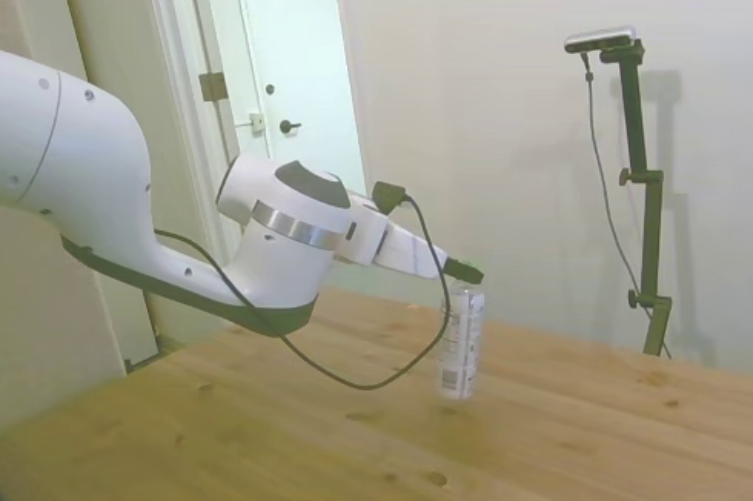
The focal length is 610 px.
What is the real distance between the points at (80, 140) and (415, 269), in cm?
36.9
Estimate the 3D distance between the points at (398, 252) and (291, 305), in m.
0.138
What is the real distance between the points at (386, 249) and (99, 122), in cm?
32.9
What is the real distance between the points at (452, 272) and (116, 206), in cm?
43.2
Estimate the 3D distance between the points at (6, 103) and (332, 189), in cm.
28.9
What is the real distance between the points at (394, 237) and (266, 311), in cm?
16.5
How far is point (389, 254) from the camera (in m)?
0.685
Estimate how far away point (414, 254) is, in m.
0.688
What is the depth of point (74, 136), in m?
0.440
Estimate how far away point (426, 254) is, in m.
0.692
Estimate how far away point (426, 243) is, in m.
0.691
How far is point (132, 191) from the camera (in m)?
0.484
